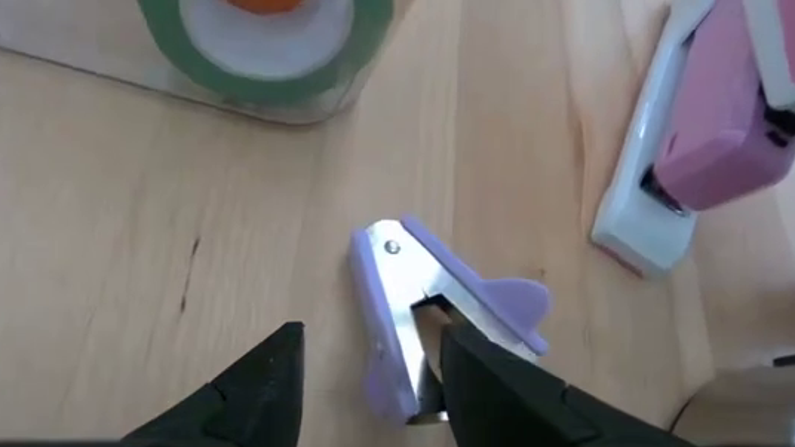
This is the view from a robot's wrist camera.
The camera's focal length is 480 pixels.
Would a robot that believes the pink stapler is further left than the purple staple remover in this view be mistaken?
yes
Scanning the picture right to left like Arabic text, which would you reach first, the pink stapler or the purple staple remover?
the pink stapler
